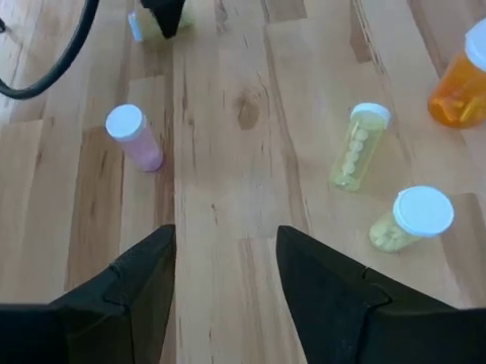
If an object sitting exactly at the photo's centre swapped places with the small pink bottle @ (127, 124), which way would the small pink bottle @ (127, 124) move, left or right?
Answer:
Right
Suppose a caption reads 'the small white cap @ (424, 211) appears on the right side of the small pink bottle @ (127, 124)'. Is the caption correct?
Answer:
Yes
